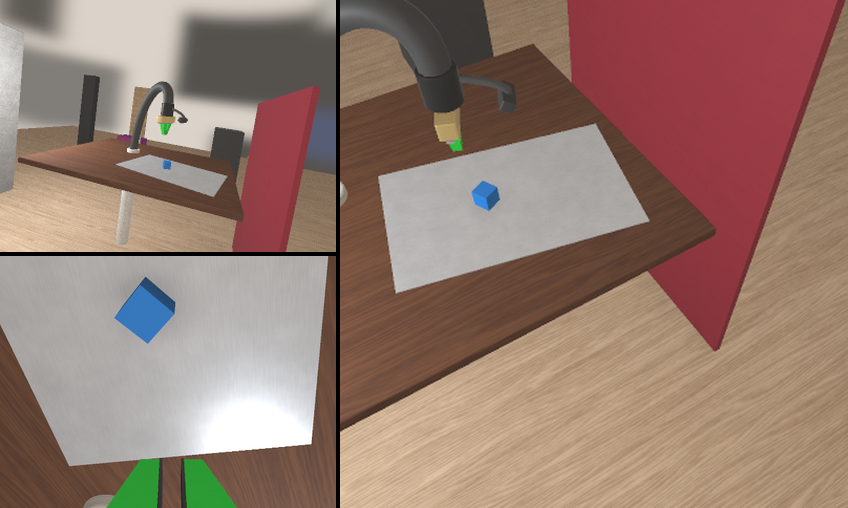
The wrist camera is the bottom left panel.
lateral and vertical gripper move to the block at (146, 310):
2 cm left / 3 cm up
